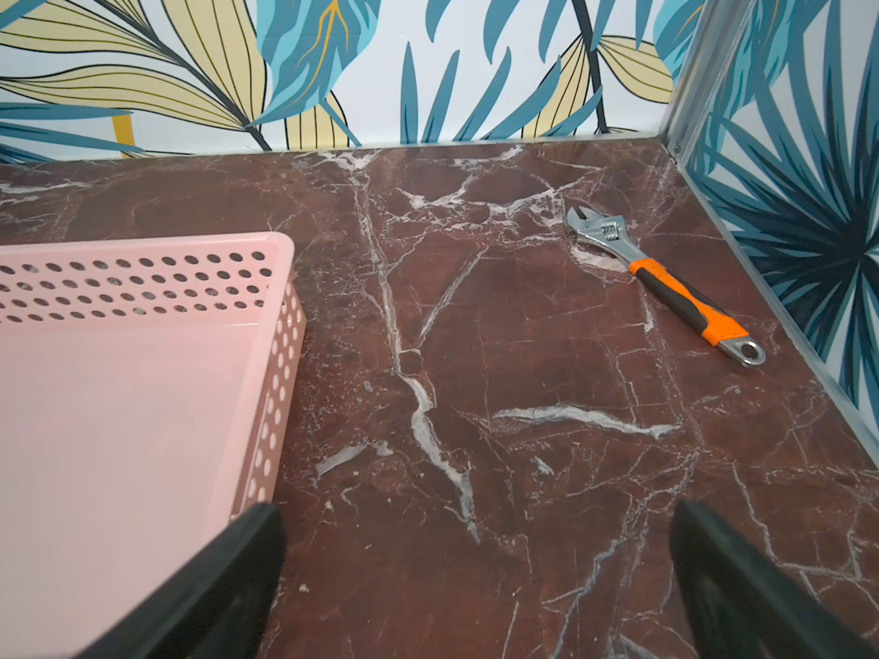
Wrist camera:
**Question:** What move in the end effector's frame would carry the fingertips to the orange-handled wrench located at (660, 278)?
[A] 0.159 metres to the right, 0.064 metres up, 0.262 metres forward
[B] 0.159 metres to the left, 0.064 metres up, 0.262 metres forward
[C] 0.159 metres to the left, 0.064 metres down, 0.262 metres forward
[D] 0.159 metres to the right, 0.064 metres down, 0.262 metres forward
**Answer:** D

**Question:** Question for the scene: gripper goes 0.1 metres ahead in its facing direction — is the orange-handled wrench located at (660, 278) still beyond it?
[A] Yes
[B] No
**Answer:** A

